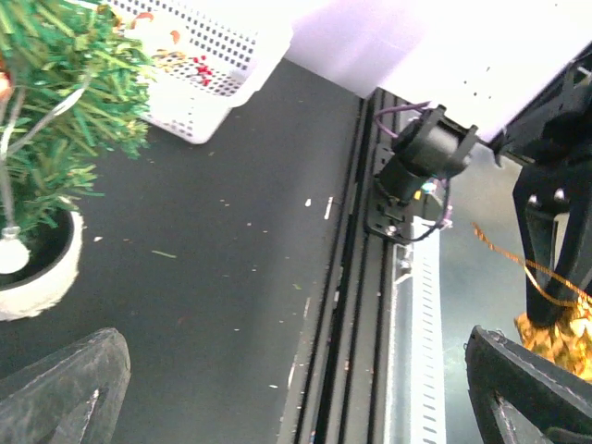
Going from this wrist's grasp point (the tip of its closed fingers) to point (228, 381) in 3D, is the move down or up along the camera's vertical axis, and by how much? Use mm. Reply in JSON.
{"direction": "down", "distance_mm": 107}

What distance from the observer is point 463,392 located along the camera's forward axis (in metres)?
0.407

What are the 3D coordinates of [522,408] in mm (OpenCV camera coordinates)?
(45, 37, 72)

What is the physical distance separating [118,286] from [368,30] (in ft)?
2.107

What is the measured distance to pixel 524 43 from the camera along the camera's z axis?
652mm

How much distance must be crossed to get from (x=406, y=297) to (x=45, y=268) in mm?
379

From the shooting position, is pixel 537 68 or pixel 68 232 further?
pixel 537 68

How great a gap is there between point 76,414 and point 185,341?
26.2cm

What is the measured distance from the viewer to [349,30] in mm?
706

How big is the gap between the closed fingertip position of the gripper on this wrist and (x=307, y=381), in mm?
285

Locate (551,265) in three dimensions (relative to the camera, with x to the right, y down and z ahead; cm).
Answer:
(13.1, 2.1, 18.5)

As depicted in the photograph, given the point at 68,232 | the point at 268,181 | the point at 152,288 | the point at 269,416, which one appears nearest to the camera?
the point at 68,232

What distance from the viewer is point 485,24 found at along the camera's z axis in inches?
25.47

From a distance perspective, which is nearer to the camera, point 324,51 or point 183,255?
point 183,255

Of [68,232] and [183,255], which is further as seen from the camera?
[183,255]

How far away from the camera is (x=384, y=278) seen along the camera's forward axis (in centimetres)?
46.5

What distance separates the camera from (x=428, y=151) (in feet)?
1.471

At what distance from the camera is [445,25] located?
665 millimetres

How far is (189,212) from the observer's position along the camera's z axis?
0.412 m

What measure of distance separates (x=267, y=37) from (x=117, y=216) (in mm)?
367

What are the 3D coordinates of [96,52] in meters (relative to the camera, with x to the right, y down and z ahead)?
(-0.094, -0.081, 0.168)

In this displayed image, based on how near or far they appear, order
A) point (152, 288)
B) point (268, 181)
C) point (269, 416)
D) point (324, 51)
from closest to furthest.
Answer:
point (269, 416), point (152, 288), point (268, 181), point (324, 51)

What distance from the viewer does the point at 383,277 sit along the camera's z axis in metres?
0.467

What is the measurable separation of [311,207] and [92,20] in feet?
1.130

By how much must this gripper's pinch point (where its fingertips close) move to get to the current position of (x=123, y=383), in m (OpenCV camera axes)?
(-0.046, 0.008, -0.002)

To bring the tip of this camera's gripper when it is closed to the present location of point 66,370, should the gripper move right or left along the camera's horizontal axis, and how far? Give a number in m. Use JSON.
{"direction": "left", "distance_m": 0.047}

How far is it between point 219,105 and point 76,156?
0.810 ft
